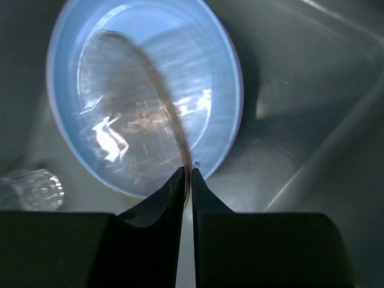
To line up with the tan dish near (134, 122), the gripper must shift left.
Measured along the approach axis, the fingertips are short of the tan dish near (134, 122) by 9cm.
